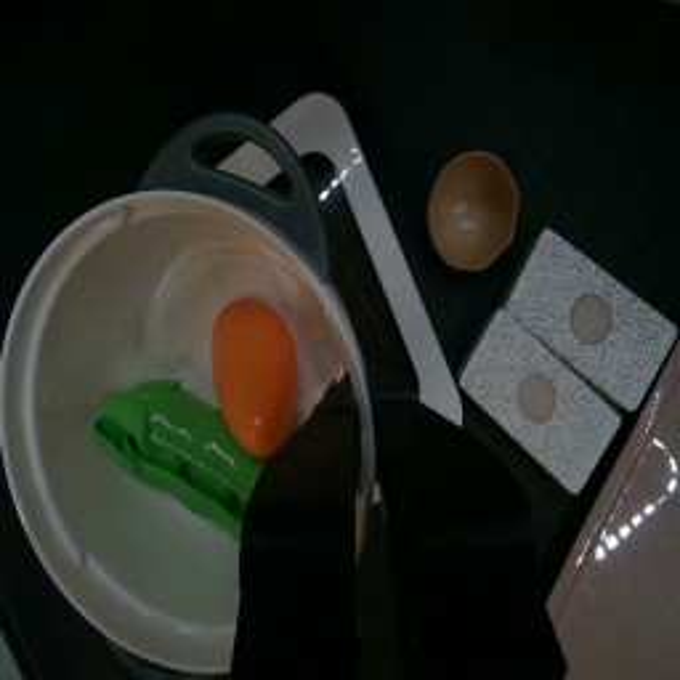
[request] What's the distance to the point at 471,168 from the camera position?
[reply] 22.5 cm
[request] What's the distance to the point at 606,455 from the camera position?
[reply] 21.6 cm
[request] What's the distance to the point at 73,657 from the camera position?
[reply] 26.4 cm
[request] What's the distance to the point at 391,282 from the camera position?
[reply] 23.4 cm
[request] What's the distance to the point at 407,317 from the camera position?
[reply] 23.2 cm
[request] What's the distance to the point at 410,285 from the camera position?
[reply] 23.2 cm
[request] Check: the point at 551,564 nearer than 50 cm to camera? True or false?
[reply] True
